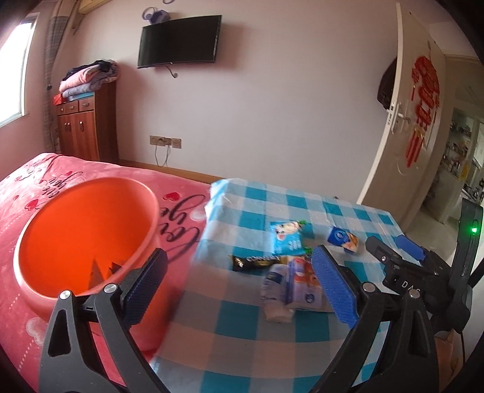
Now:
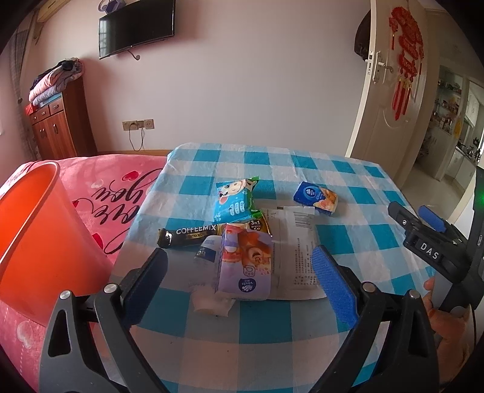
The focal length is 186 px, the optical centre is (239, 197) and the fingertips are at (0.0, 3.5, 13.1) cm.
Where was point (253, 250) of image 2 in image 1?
[312, 275]
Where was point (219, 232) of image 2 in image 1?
[282, 261]
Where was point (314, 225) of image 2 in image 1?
[343, 261]
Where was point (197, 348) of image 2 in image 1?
[265, 348]
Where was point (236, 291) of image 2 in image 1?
[304, 302]
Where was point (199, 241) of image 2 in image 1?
[265, 267]
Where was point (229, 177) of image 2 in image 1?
[278, 216]
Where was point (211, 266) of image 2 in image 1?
[278, 287]
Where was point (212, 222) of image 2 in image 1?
[272, 253]
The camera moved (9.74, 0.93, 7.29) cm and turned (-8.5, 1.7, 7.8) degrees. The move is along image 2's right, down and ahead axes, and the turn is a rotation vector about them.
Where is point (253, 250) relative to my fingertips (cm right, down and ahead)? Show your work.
Same point in image 1: (312, 275)
Lens distortion: too large to triangulate
Depth by eye: about 18.2 cm
Right of the camera = (x - centre x) * depth / focal length = (253 - 239) * 18.2 / 186 = 1.4 cm
Down from the camera = (y - centre y) * depth / focal length = (250 - 197) * 18.2 / 186 = 5.2 cm
From the fingertips = (right, down, depth) - fingertips = (1.4, 5.2, 18.2) - (0.0, 3.5, 13.1) = (1.4, 1.7, 5.1) cm
Between the fingers? no
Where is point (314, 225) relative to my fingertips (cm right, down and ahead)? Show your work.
Same point in image 1: (343, 261)
Lens distortion: too large to triangulate
Depth by eye: about 25.4 cm
Right of the camera: about 11.0 cm
Down from the camera: about 4.1 cm
From the fingertips = (right, down, depth) - fingertips = (11.0, 4.1, 25.4) - (0.0, 3.5, 13.1) = (11.0, 0.6, 12.3) cm
Between the fingers? no
